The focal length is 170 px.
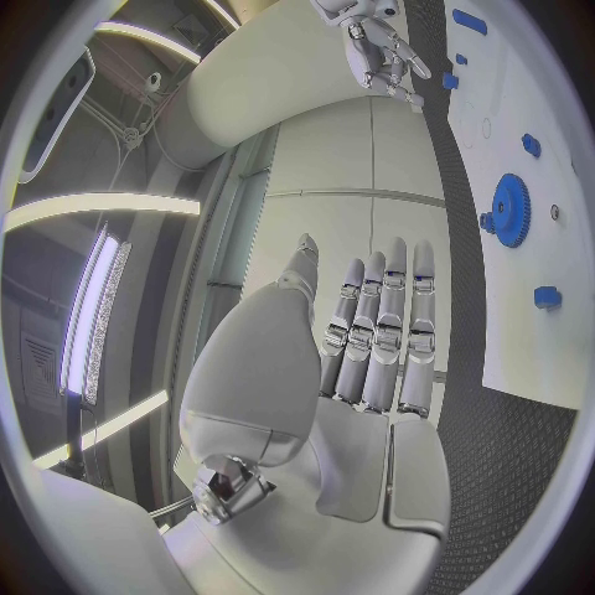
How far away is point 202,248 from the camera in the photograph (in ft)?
4.401

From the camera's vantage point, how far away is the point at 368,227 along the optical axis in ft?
2.311

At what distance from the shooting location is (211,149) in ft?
4.031

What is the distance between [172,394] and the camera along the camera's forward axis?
3.838 ft

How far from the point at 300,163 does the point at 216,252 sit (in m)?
1.024

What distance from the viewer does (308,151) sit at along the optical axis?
891mm

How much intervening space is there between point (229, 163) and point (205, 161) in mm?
263

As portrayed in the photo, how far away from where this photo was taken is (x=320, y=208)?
2.645 feet

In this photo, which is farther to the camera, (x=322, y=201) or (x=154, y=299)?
(x=154, y=299)

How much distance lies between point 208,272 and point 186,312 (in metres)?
0.363

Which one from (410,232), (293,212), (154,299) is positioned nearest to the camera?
(410,232)

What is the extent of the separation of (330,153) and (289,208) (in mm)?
364

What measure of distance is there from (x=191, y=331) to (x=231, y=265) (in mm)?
595

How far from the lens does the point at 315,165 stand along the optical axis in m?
0.854

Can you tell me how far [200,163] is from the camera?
136.0 cm

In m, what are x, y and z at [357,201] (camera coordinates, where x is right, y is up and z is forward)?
(0.275, 0.375, 0.738)

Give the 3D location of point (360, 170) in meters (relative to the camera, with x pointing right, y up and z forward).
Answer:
(0.308, 0.531, 0.749)

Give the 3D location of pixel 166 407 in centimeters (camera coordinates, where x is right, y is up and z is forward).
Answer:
(-117.8, -76.6, 109.9)

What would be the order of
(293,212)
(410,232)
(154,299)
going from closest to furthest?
(410,232) → (293,212) → (154,299)

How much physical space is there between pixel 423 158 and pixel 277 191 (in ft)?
2.762

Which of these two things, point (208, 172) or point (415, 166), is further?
point (208, 172)

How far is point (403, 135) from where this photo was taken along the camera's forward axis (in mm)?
679
